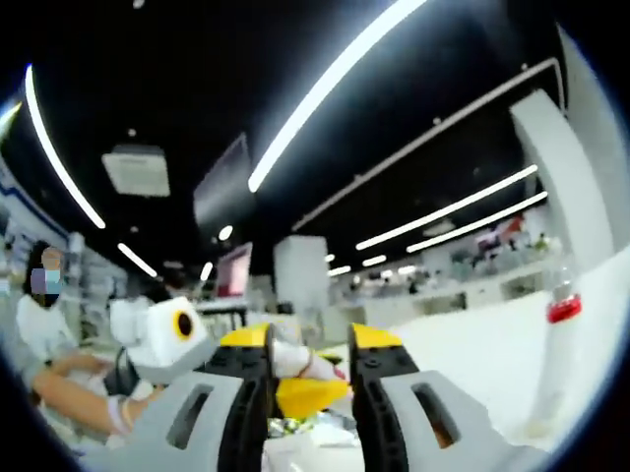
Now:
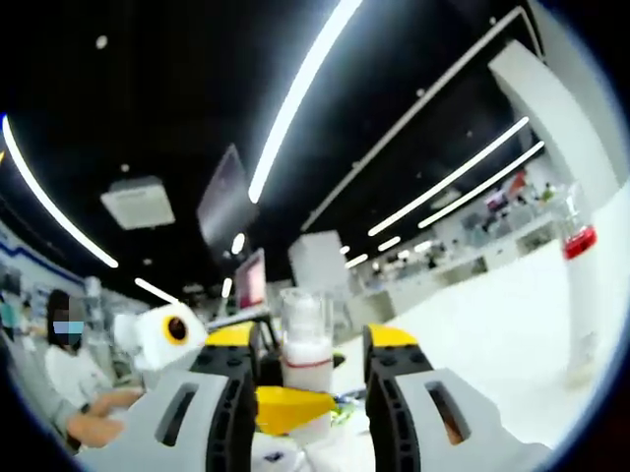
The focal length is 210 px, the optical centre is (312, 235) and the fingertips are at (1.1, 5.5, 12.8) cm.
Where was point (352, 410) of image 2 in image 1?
[317, 422]
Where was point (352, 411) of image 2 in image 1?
[317, 423]
